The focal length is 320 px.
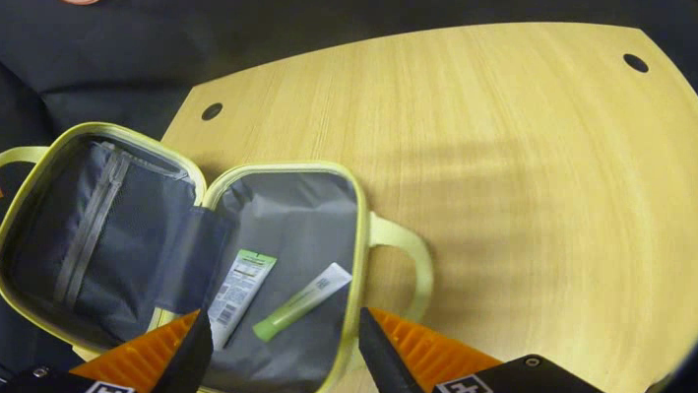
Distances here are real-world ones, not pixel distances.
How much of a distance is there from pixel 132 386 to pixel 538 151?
1.434 ft

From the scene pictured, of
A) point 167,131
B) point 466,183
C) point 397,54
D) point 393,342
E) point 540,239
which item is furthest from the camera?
point 167,131

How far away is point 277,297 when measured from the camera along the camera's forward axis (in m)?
0.334

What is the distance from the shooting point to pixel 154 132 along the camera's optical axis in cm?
74.7

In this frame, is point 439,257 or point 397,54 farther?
point 397,54

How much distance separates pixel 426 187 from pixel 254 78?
496 mm

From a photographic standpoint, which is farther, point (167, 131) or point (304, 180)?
point (167, 131)

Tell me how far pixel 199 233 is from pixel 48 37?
64.7 cm

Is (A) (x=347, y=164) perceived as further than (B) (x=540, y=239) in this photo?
Yes

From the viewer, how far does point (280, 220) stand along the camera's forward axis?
39.4 cm

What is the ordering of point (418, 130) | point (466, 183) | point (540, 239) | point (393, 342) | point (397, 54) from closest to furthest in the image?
point (393, 342), point (540, 239), point (466, 183), point (418, 130), point (397, 54)

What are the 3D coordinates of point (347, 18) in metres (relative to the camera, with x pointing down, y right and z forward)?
(-0.362, 0.016, 0.492)

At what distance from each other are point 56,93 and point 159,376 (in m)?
0.893

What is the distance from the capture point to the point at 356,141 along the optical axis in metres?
0.448

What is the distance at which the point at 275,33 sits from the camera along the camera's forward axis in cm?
53.4

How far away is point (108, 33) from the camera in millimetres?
449

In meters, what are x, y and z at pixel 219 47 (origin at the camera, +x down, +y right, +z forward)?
(-0.361, -0.260, 0.562)

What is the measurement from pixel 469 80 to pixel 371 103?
165 millimetres

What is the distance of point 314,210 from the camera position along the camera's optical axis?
384mm

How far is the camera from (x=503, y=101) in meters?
0.401

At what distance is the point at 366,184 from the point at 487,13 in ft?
1.394

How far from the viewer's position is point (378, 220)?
321mm

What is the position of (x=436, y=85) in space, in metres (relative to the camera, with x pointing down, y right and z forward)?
(-0.190, 0.145, 0.456)
